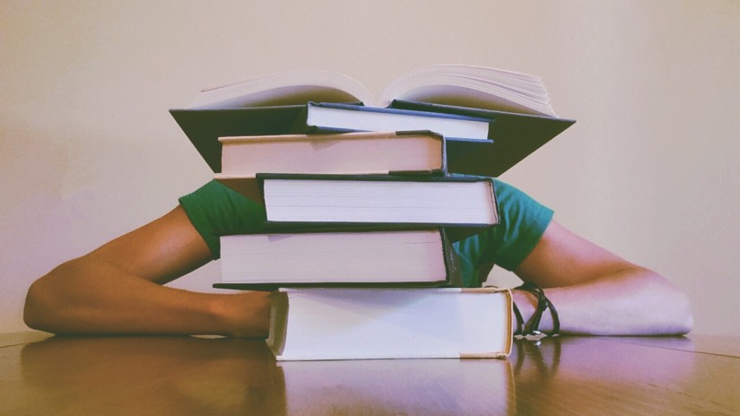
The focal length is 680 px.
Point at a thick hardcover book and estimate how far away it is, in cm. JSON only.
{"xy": [413, 86], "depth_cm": 52.5}
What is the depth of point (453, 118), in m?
0.53
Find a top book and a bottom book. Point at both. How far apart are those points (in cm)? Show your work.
Top book: pixel (401, 89), depth ~ 52.8 cm
Bottom book: pixel (390, 324), depth ~ 50.5 cm
Offset across the image ~ 18.0 cm
Depth offset = 52.8 - 50.5 = 2.3 cm
Straight-line distance = sqrt(offset across the image**2 + depth offset**2) = sqrt(18.0**2 + 2.3**2) = 18.1 cm
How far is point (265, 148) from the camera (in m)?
0.51
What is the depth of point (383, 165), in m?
0.51
